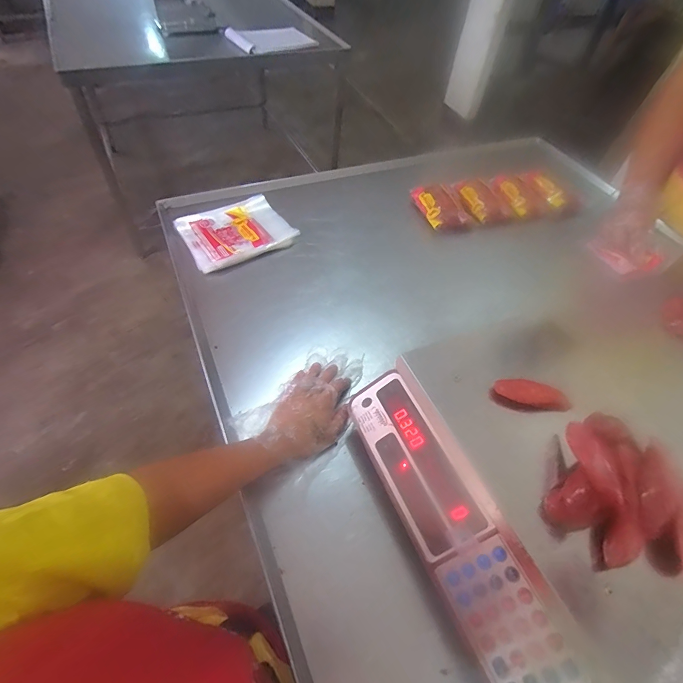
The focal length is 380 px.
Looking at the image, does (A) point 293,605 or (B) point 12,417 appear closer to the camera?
(A) point 293,605

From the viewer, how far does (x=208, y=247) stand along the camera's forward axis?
2.434 feet

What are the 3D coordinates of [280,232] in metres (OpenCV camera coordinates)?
(-0.125, -0.225, 0.789)

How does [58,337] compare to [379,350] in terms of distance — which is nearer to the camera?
[379,350]

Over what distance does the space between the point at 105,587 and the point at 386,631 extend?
0.295 metres

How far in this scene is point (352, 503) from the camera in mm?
484

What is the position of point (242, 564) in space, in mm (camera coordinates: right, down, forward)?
(-298, 674, 1153)

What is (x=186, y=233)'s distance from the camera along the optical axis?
0.764 meters

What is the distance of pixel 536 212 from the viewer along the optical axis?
0.945 m

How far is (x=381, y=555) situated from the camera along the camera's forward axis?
1.492 ft

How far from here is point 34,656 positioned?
0.603 feet

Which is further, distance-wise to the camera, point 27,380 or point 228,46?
point 228,46

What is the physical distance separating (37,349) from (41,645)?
1764 mm

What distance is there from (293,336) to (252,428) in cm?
19.4

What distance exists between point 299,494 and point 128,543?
0.740 ft

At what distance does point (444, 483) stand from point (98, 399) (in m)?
1.489

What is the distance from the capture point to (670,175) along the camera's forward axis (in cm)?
89.9

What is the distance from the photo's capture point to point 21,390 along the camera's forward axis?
58.22 inches

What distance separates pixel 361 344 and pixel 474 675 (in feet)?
1.413

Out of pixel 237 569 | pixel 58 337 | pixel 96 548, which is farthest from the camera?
pixel 58 337

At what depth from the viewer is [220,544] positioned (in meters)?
1.205

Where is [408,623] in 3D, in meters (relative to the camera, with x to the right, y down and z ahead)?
(0.074, 0.309, 0.419)

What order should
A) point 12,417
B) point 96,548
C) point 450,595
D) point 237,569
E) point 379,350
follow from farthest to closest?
point 12,417 > point 237,569 > point 379,350 > point 450,595 > point 96,548
